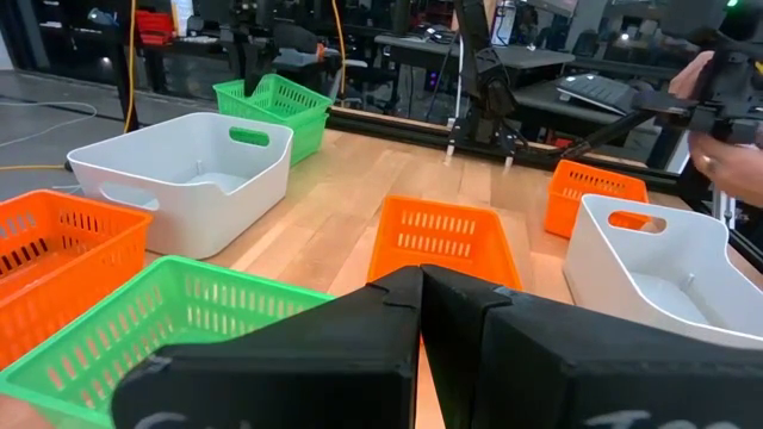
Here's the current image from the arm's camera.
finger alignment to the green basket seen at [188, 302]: Left by 5.8 in, down by 3.6 in.
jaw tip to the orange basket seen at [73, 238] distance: 13.9 in.
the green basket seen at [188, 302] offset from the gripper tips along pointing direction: 5.3 in.
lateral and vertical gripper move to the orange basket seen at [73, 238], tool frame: Left by 11.0 in, down by 2.9 in.
